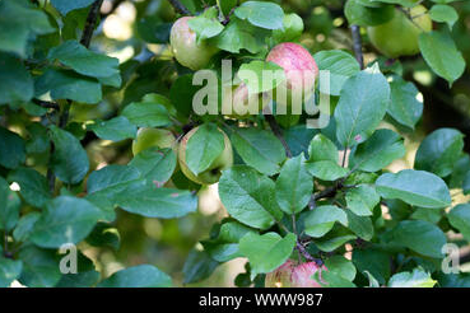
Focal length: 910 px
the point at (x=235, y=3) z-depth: 87 centimetres.
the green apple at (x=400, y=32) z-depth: 102 centimetres.
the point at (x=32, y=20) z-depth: 73 centimetres.
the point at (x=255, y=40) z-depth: 87 centimetres.
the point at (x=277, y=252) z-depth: 78 centimetres.
